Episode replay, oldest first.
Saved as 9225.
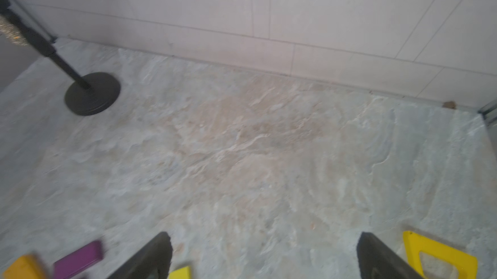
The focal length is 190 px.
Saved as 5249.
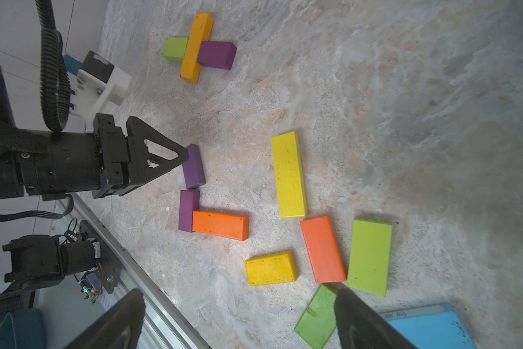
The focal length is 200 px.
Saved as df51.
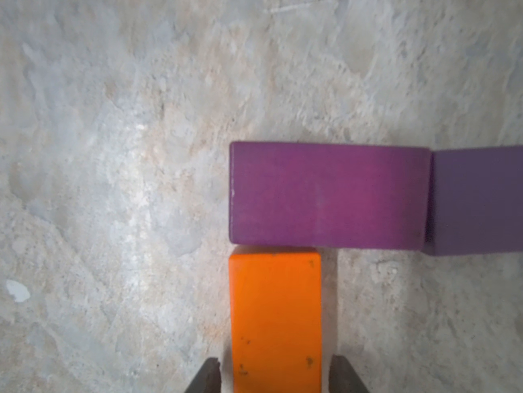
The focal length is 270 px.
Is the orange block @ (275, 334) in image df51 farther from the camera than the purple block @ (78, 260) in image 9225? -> No.
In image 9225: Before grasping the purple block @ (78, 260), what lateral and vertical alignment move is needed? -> 0.288 meters left, 0.207 meters down.
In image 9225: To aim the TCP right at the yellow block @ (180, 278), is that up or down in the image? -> Down.
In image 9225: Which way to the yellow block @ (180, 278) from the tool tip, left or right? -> Left.
